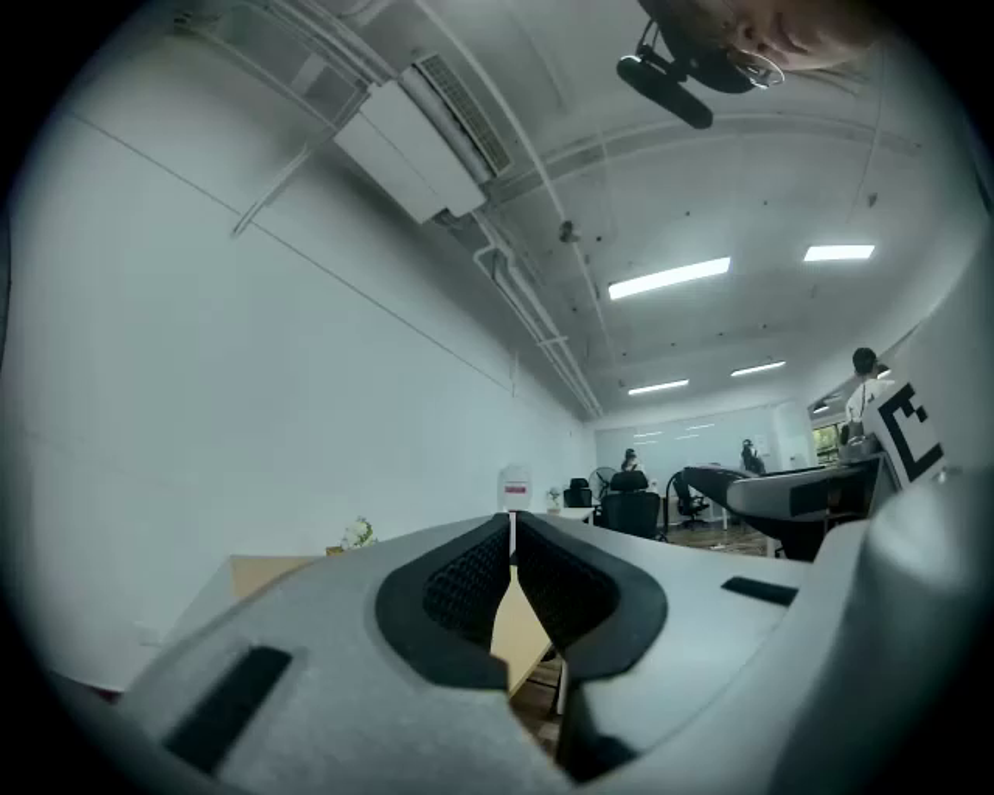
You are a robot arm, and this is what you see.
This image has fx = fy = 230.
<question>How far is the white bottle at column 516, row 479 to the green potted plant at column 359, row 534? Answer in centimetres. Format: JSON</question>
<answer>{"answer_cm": 151.7}</answer>
